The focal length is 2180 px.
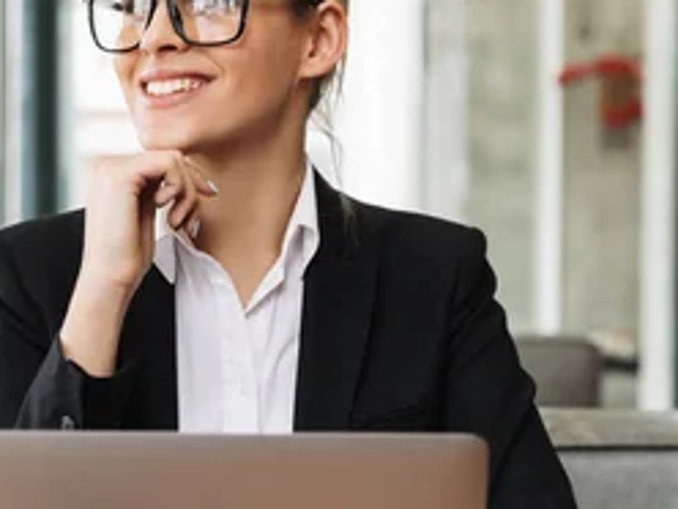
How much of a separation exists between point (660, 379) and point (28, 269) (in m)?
4.69

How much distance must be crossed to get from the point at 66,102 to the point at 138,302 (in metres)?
5.56

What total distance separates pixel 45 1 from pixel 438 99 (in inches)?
64.9

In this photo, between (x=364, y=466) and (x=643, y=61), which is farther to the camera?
(x=643, y=61)

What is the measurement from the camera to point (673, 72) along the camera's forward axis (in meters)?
6.37

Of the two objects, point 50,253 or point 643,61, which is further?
point 643,61

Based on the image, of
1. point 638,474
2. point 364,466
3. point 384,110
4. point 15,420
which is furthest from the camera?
point 384,110

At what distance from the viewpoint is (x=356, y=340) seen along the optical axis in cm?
189

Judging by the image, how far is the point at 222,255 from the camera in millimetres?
1947

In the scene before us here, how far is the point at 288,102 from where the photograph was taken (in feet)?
6.43

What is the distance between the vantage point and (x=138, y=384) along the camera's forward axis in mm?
1820

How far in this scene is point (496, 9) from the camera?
6653mm

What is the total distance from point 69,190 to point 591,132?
5.93 ft

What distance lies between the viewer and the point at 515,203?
21.7ft

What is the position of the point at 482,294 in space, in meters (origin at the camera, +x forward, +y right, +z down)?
(1.95, 0.13, 0.04)

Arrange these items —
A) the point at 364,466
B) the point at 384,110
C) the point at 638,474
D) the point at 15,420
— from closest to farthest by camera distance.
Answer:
the point at 364,466, the point at 15,420, the point at 638,474, the point at 384,110

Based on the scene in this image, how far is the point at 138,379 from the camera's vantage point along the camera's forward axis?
1.82m

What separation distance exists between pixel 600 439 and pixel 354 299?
0.40 metres

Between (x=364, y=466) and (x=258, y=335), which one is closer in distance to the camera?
(x=364, y=466)

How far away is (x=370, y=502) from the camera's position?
118 centimetres

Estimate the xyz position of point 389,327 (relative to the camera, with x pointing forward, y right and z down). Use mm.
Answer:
(1907, 44, 63)

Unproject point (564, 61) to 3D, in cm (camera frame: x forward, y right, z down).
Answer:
(671, 69, -59)

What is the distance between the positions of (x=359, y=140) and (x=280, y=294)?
4546 millimetres
